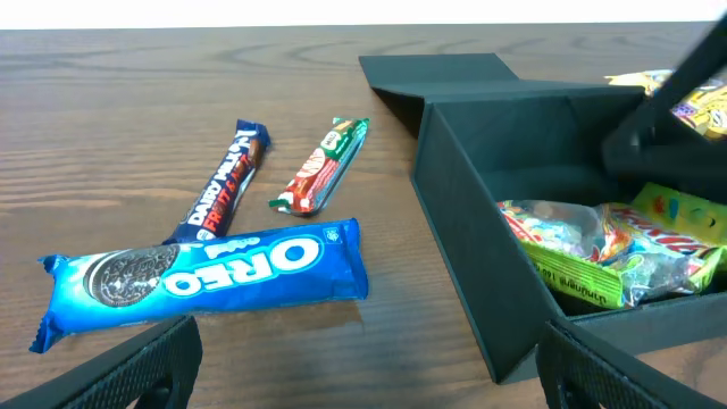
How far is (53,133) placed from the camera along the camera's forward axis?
341 millimetres

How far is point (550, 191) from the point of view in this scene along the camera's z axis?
32.3 cm

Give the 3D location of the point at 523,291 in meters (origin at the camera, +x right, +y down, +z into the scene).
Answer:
(0.078, 0.043, 0.183)

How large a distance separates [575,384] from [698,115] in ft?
1.372

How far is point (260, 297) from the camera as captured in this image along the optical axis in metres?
0.218

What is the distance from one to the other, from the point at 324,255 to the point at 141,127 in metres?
0.256

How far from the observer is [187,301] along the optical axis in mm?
205

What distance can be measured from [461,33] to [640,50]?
28.8 cm

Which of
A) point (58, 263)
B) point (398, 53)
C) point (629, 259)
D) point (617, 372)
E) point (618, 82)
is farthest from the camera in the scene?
point (398, 53)

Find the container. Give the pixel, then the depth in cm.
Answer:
(461,227), 24.3 cm

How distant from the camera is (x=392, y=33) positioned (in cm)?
55.3

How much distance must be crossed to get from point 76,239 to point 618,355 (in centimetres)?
32.1

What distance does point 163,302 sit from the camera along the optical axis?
0.202m

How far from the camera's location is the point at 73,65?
0.429 metres

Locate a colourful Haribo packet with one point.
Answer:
[601,256]

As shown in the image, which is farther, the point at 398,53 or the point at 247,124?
the point at 398,53

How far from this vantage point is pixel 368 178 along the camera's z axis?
1.077ft

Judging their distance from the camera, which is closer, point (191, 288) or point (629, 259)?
point (191, 288)

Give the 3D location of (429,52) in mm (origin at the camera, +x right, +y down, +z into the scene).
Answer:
(89, -213, 515)
